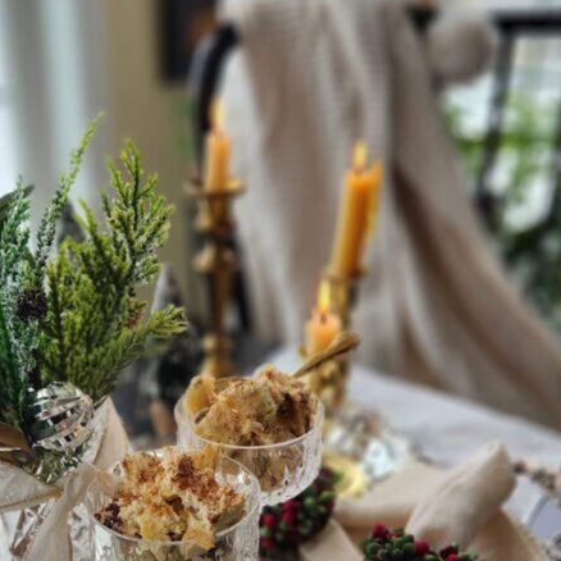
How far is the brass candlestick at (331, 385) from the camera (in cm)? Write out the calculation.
Edge pixels: (326, 277), (337, 493)
Physical span: about 21.8 cm
Apparent span = sqrt((337 - 326)^2 + (493 - 277)^2) = 216 px
Focal length: about 840 px
Distance from the camera = focal length * physical span / apparent span = 840 * 21.8 / 216 = 84.8 cm
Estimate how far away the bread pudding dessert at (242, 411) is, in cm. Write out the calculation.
Edge pixels: (189, 418), (317, 398)
Physical span: about 8.6 cm
Apparent span = sqrt((317 - 189)^2 + (418 - 398)^2) = 130 px
Distance from the camera = focal length * physical span / apparent span = 840 * 8.6 / 130 = 55.6 cm
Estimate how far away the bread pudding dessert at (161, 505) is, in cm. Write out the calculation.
Edge pixels: (101, 500), (246, 499)
Physical span: about 8.2 cm
Apparent span = sqrt((246 - 101)^2 + (500 - 499)^2) = 145 px
Distance from the camera = focal length * physical span / apparent span = 840 * 8.2 / 145 = 47.5 cm
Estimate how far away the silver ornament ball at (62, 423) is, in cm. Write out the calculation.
Edge pixels: (64, 383), (63, 453)
Physical span: about 4.0 cm
Apparent span = sqrt((64 - 63)^2 + (453 - 383)^2) = 70 px
Distance from the camera = focal length * physical span / apparent span = 840 * 4.0 / 70 = 48.0 cm
